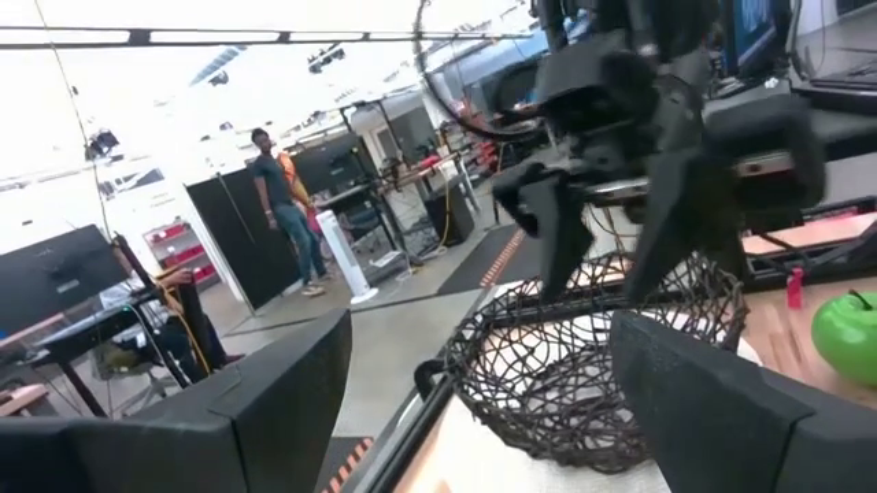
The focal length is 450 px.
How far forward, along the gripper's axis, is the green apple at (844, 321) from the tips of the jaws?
Around 24.0 cm forward.
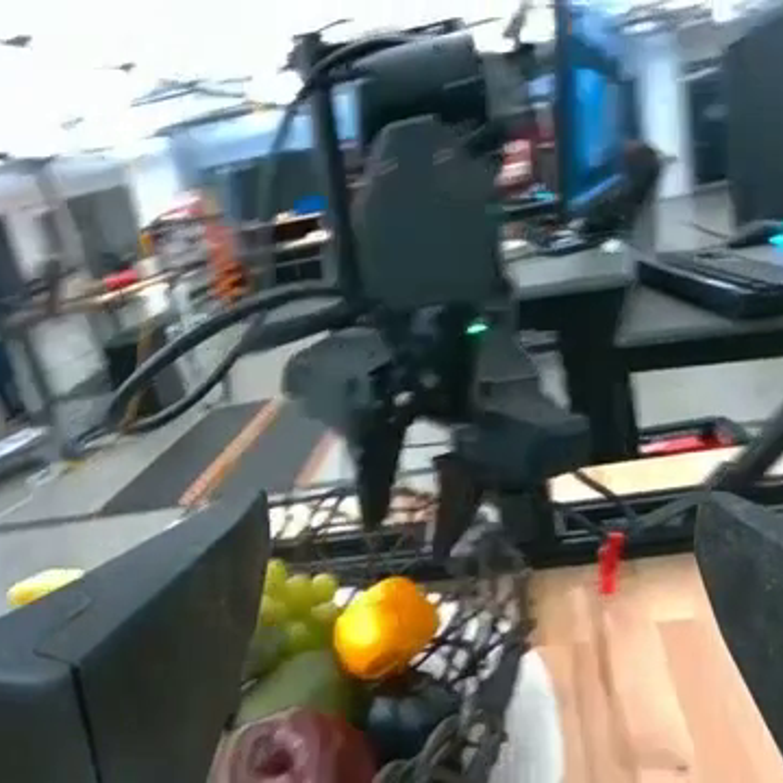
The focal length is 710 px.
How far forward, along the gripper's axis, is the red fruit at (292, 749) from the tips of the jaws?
Around 14.0 cm forward.
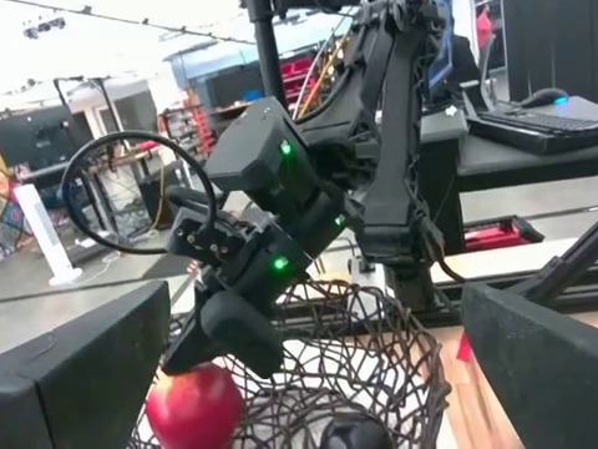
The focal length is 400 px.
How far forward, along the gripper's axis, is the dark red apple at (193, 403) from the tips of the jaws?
Around 16.6 cm forward.
